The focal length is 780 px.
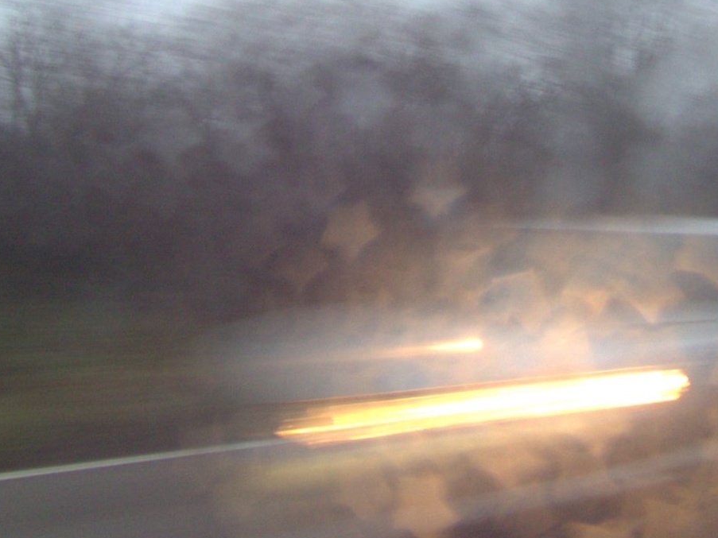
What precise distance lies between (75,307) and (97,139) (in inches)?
83.8

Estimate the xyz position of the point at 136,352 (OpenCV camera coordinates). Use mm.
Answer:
(-2369, 848, 8329)

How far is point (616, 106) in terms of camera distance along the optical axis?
14.0m

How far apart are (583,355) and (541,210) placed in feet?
31.1

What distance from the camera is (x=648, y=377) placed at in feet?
13.8

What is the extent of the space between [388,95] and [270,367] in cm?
467

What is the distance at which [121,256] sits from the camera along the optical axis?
9.65 m

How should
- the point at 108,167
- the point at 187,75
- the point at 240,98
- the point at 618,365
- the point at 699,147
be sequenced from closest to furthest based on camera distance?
the point at 618,365
the point at 108,167
the point at 240,98
the point at 187,75
the point at 699,147

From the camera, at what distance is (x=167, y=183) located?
9790mm

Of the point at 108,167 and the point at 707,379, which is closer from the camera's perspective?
the point at 707,379

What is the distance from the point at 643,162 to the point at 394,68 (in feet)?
16.9

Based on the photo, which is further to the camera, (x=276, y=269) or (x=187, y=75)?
(x=187, y=75)

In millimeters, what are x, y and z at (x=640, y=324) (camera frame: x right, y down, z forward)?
(1570, 294, 4429)

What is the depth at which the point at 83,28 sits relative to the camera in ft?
30.9

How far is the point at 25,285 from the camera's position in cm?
875

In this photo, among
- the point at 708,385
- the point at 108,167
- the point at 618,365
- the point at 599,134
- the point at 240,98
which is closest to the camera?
the point at 708,385

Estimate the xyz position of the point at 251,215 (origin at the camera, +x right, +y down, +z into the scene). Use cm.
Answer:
(-138, -66, 1002)

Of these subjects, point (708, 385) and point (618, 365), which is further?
point (618, 365)

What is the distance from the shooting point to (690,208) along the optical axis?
15996mm

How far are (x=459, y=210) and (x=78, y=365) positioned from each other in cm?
642

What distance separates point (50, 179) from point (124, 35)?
2058mm

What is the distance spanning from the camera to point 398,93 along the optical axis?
1137cm

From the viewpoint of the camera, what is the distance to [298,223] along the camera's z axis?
10.4 m
